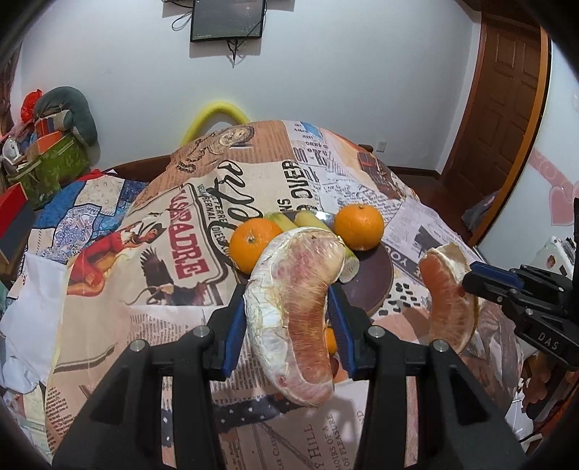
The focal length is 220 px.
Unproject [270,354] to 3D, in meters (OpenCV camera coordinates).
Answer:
(-0.009, 0.053, 0.086)

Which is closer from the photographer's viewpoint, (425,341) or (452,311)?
(452,311)

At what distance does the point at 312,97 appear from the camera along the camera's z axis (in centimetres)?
126.1

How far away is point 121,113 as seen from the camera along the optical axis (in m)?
0.94

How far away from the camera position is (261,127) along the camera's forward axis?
0.55 m

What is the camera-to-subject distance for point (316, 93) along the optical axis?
1.24 m

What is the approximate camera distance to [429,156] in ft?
6.07

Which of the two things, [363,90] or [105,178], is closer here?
[105,178]

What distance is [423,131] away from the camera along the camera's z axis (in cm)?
161.5

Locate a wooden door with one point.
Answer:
(503, 108)

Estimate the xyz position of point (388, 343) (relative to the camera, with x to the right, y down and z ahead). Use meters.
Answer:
(0.036, 0.040, 0.069)

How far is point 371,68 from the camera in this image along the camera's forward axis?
1154 mm

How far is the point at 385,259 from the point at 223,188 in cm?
28.8

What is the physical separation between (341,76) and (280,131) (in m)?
1.05

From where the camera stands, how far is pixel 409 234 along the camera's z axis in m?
0.34

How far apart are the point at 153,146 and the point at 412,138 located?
2071 millimetres

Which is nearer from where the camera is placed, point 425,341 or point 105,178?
point 425,341

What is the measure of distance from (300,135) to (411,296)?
495mm

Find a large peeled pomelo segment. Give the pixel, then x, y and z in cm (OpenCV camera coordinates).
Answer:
(295,318), at (0.2, 4.0, 10.0)
